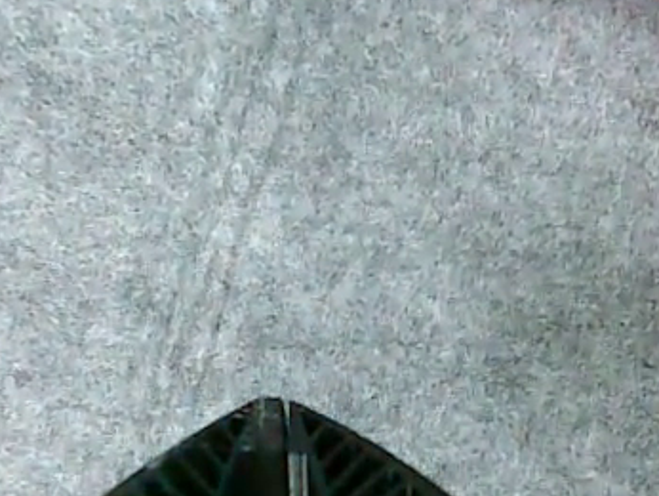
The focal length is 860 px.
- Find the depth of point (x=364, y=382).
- ~20.3 cm
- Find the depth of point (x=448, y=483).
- ~20.1 cm
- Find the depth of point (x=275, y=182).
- ~20.4 cm
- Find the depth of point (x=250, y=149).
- ~20.5 cm
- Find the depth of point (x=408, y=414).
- ~20.2 cm
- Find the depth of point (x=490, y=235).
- ~20.1 cm
